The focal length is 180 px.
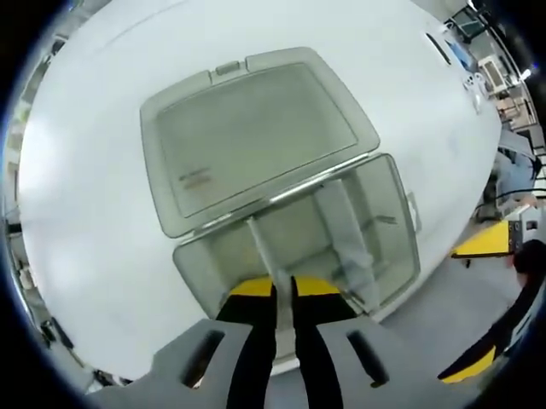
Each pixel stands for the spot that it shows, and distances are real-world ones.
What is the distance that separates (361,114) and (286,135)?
6.6 cm

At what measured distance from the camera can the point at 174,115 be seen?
11.4 cm

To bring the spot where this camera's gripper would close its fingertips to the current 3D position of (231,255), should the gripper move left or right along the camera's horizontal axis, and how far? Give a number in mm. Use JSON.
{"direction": "left", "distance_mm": 38}

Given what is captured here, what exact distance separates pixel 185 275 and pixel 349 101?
17.5cm

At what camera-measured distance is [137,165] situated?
12.6 centimetres

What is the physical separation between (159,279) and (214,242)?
72 mm

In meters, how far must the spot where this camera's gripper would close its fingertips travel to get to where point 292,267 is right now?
0.03

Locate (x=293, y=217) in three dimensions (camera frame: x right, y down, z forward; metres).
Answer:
(0.010, 0.016, 0.147)

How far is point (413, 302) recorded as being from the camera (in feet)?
0.58

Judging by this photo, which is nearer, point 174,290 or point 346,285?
point 174,290

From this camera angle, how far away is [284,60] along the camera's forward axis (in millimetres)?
129

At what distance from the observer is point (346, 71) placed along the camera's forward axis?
0.517 feet

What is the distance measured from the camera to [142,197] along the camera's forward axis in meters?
0.13

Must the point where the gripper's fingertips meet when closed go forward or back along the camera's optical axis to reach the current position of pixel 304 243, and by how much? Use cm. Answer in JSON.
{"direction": "forward", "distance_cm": 2.4}

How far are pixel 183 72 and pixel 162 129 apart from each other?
79 millimetres

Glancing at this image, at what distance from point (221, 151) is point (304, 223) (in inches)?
3.42

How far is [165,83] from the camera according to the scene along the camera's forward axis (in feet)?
0.42

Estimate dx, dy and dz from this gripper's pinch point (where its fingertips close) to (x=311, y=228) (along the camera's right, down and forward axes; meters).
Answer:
(0.028, -0.025, 0.025)

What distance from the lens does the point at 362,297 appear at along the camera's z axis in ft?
0.42

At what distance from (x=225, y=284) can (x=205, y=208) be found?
0.07 meters

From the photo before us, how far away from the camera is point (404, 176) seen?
167 millimetres

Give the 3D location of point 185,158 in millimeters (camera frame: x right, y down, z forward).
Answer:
(-67, -28, 113)

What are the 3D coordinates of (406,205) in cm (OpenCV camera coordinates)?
(9.7, 0.6, 11.6)

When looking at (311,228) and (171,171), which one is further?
(311,228)

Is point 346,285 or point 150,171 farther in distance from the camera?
point 346,285
